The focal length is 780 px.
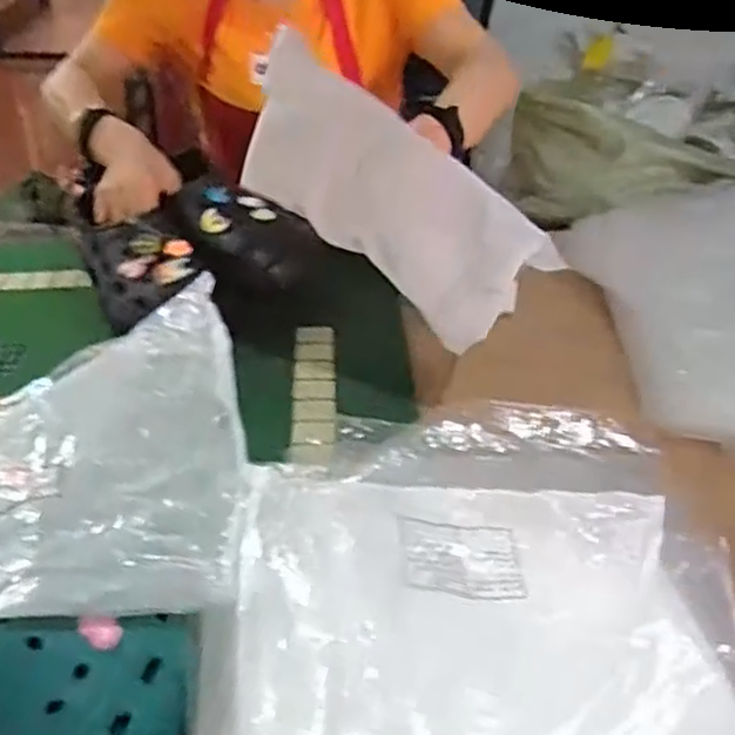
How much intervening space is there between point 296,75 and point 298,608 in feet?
1.401

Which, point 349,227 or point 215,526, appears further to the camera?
point 349,227

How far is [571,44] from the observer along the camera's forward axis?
216.7cm

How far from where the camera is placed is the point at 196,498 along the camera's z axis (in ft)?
1.652

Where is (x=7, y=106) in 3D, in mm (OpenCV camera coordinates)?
(-822, -597, 1788)

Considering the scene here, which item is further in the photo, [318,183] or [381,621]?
[318,183]

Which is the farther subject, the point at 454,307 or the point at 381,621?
the point at 454,307

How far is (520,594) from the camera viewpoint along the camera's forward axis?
0.485 m

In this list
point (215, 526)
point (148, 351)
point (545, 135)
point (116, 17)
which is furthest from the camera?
point (545, 135)

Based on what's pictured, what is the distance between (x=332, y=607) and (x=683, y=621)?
21.0cm

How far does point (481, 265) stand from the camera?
644 mm

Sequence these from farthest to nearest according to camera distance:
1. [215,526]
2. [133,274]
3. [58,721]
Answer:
[133,274] → [215,526] → [58,721]

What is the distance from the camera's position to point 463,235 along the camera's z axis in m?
0.641

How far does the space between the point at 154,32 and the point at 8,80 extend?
3.317 ft

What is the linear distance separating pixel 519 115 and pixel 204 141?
0.439m

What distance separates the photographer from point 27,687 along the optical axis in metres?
0.421

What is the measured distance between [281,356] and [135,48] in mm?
456

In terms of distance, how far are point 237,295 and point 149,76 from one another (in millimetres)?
754

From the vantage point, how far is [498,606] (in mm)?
478

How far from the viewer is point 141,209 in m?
0.802

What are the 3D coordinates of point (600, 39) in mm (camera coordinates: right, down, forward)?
(643, -906, 2161)

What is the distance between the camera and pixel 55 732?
415 mm

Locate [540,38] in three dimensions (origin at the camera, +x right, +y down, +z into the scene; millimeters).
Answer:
(474, -901, 2141)
